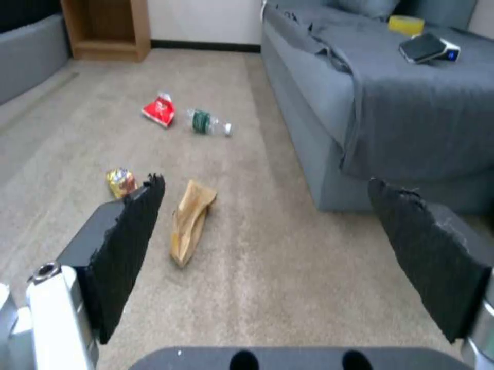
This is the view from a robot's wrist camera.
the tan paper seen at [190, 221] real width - 8.1 centimetres.
